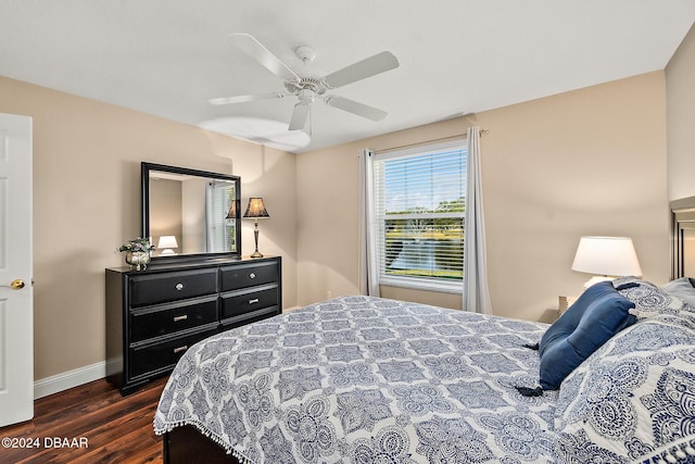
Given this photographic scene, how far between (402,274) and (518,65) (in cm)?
242

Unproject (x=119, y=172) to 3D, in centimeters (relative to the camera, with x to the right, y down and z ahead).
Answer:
(-218, -57, 304)

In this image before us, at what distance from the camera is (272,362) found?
148cm

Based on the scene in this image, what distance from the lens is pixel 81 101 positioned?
2.81m

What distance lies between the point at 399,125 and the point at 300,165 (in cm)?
177

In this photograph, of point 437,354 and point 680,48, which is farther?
point 680,48

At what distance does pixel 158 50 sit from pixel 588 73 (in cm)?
311

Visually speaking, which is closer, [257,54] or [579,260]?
[257,54]

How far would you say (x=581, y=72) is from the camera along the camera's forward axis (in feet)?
7.92

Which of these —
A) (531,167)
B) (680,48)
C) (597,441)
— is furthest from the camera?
(531,167)

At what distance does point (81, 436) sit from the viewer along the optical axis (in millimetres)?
2070

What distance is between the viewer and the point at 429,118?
11.1 feet

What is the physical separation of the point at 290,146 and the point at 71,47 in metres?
2.54

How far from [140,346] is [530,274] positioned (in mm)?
3508

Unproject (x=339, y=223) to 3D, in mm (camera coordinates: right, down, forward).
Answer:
(-112, -119, 4363)

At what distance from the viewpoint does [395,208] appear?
396 cm

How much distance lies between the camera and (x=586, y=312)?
132cm

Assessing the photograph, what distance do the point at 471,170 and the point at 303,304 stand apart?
9.82ft

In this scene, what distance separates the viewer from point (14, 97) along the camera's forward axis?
8.13 feet

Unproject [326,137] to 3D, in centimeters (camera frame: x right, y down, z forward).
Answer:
(-27, -119, 402)

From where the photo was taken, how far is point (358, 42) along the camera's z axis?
2010 mm

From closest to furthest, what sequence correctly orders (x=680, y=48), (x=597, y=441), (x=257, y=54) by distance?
(x=597, y=441), (x=257, y=54), (x=680, y=48)
